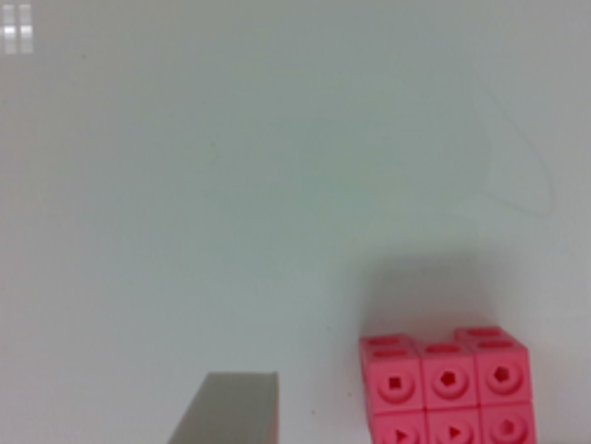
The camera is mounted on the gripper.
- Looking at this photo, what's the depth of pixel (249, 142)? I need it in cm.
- 156.3 centimetres
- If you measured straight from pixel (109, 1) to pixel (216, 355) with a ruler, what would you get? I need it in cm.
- 79.2 centimetres
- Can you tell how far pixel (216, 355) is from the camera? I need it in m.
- 1.543 metres
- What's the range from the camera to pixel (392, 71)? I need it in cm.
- 154.7 centimetres
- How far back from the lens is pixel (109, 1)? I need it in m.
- 1.554 metres
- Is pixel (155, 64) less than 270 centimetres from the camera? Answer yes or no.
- Yes
